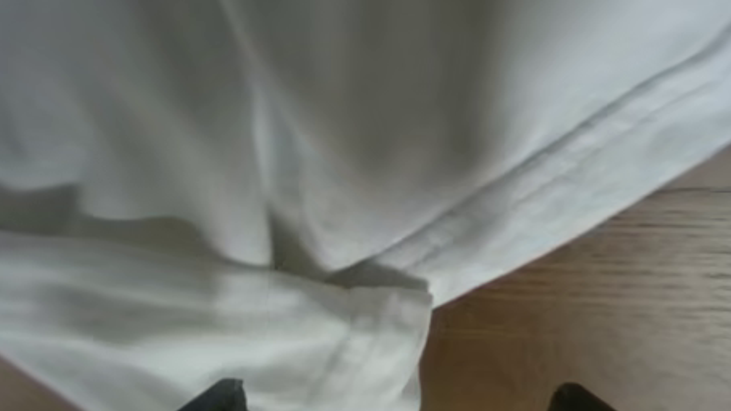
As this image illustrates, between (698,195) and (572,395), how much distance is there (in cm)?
4.8

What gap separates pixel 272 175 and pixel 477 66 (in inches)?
1.97

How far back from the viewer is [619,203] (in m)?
0.102

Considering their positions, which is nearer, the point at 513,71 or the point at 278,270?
the point at 513,71

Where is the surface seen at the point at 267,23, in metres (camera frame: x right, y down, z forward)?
(-0.018, -0.034, 0.100)

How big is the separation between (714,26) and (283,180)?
0.278ft

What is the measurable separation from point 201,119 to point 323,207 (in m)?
0.032

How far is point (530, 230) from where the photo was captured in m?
0.107

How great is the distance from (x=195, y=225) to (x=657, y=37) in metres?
0.105

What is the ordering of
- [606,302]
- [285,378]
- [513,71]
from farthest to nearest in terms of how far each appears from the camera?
[285,378] > [606,302] > [513,71]

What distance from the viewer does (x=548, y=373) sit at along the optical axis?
0.129 m

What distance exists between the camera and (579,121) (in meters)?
0.094

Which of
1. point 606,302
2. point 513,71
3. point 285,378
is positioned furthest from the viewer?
point 285,378

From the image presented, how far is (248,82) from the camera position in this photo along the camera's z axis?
0.107 metres

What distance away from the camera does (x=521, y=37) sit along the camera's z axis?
8.8 cm

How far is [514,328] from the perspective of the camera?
12.5 centimetres

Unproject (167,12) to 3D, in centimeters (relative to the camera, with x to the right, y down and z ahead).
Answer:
(-3.9, -3.8, 10.5)

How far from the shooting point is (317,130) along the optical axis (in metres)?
0.107

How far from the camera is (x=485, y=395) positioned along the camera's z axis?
0.139 metres

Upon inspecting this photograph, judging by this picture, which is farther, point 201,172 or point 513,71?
point 201,172

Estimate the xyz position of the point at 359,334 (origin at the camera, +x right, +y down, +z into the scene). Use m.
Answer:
(-0.001, 0.031, 0.126)

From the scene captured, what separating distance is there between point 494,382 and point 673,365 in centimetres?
4.4
